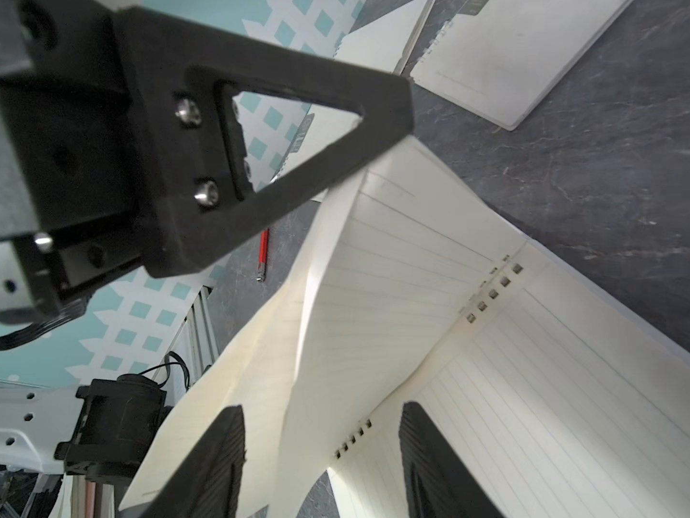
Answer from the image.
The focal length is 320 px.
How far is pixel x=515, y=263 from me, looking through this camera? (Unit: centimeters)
about 21.5 centimetres
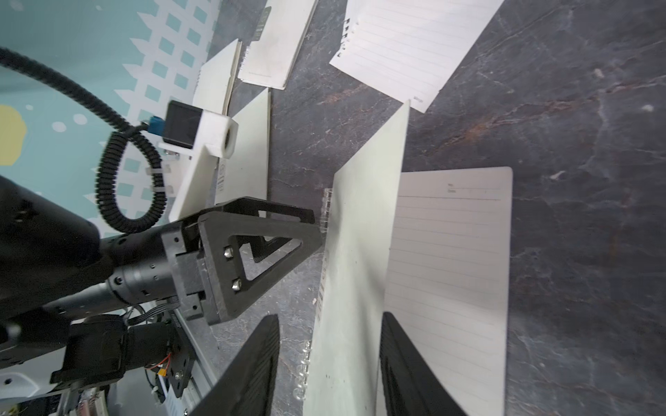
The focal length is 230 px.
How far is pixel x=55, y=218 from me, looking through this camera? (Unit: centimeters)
about 13.8 centimetres
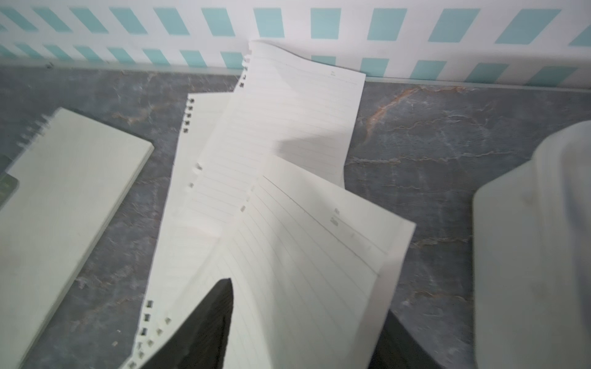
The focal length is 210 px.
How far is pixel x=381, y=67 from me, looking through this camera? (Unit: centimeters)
about 25.8 centimetres
